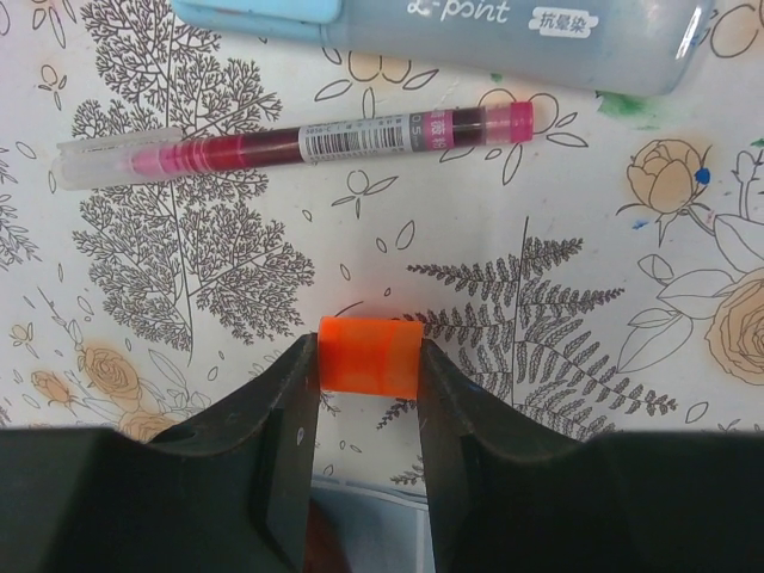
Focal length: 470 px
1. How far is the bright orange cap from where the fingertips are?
0.5 cm
